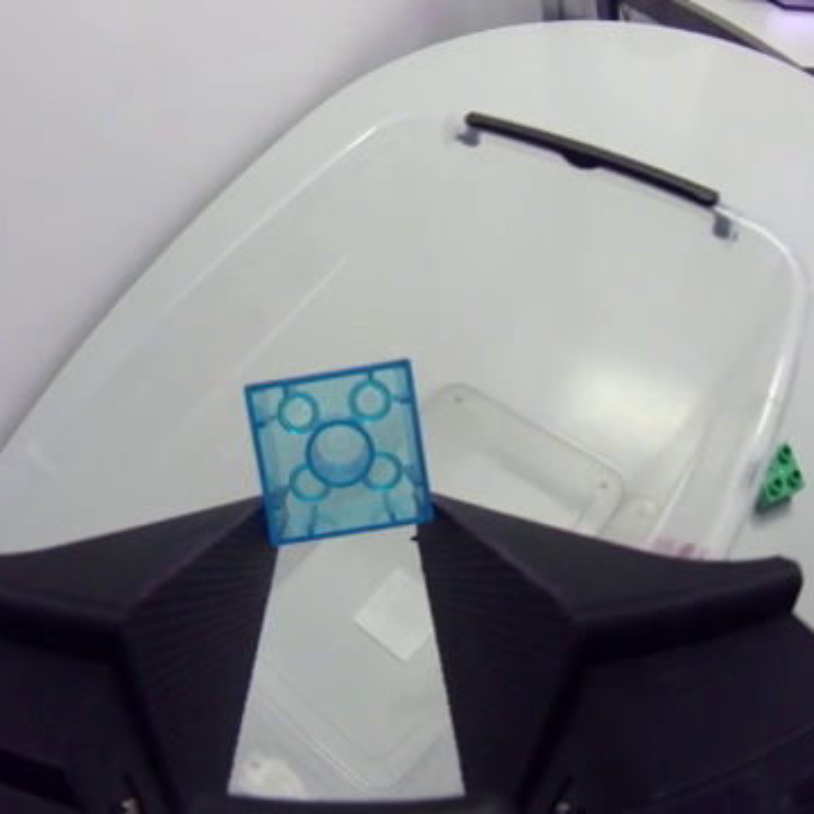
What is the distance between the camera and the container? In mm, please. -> 292 mm.
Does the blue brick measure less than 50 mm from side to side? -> Yes.
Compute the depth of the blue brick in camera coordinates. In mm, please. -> 98 mm.
